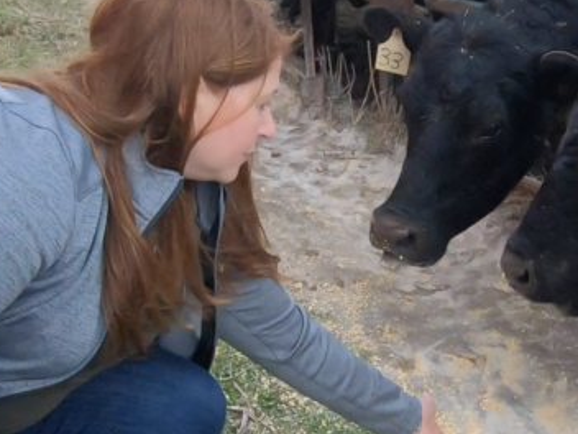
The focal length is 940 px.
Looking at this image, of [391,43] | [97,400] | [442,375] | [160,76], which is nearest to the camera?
[160,76]

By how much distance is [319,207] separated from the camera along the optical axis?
447 cm

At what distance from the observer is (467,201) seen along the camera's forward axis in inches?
138

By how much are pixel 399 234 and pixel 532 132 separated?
25.9 inches

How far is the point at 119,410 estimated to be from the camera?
89.3 inches

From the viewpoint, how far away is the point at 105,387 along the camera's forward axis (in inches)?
90.5

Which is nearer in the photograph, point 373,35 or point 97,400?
point 97,400

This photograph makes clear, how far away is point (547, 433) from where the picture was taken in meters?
2.95

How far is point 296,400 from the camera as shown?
3.06m

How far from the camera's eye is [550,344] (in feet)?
11.0

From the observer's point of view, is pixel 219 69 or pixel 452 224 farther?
pixel 452 224

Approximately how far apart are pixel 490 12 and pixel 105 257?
2297mm

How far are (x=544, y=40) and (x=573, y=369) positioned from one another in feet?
4.01

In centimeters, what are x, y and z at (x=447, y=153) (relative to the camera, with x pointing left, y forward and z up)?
(-60, 348, 24)

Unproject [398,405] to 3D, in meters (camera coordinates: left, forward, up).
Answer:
(-0.29, 2.50, -0.49)

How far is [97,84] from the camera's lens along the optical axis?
1811mm

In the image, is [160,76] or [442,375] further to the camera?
[442,375]

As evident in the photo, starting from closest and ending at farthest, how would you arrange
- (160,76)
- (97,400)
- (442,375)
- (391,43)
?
(160,76) → (97,400) → (442,375) → (391,43)

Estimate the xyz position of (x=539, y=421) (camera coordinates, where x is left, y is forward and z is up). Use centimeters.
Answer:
(-81, 300, -65)

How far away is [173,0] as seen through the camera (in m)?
1.75

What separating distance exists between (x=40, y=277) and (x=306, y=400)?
4.78 feet

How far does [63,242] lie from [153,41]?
0.40 m

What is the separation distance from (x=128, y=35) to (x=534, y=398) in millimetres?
1967
